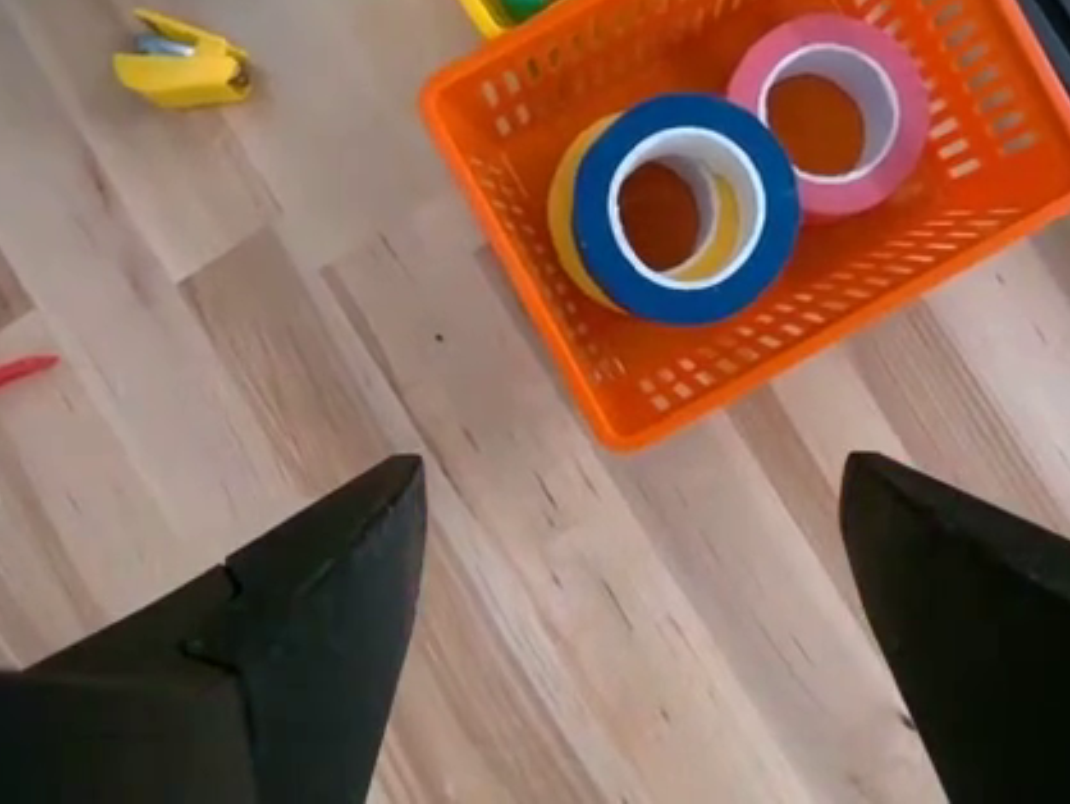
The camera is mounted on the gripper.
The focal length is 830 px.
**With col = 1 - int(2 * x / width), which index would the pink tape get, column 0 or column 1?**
column 0

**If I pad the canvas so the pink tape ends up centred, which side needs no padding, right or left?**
left

